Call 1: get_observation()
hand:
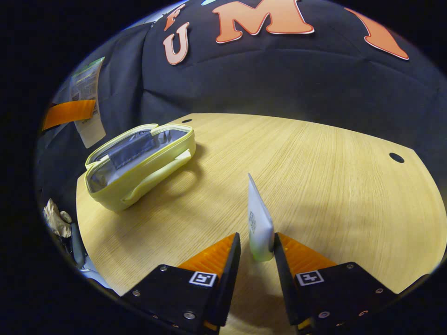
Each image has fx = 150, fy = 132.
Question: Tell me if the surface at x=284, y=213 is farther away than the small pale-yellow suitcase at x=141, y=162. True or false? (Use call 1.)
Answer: false

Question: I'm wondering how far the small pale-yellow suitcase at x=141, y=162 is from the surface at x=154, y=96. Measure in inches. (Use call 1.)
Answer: It's about 32 in.

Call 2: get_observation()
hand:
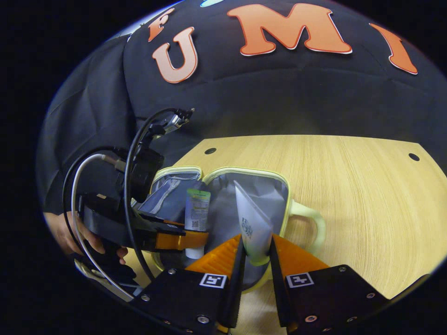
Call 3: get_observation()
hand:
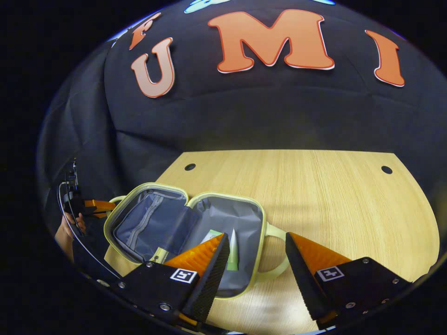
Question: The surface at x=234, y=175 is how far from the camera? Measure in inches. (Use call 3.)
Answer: That's 22 in.

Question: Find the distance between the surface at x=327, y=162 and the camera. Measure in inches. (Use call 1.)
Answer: It's about 11 in away.

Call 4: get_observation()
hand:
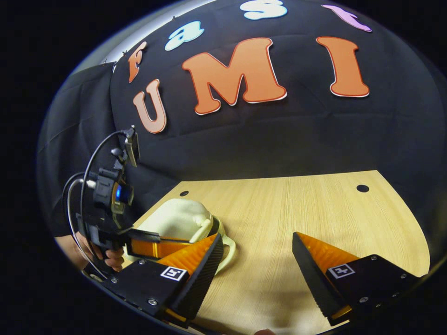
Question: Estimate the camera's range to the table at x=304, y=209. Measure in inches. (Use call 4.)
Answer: About 17 in.

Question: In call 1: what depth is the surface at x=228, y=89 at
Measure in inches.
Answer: About 23 in.

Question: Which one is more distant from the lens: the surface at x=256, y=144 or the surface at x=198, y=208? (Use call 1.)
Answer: The surface at x=256, y=144 is farther.

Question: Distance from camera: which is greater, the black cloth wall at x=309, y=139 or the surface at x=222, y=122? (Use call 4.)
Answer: My answer is the surface at x=222, y=122.

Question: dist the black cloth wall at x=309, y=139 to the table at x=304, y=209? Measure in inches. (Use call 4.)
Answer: Around 11 in.

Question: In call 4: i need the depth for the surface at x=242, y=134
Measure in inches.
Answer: It's 22 in away.

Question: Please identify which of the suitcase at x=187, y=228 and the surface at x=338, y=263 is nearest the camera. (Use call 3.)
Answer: The surface at x=338, y=263, by the look of it.

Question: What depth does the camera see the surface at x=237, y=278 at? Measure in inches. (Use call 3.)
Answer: 9 in.

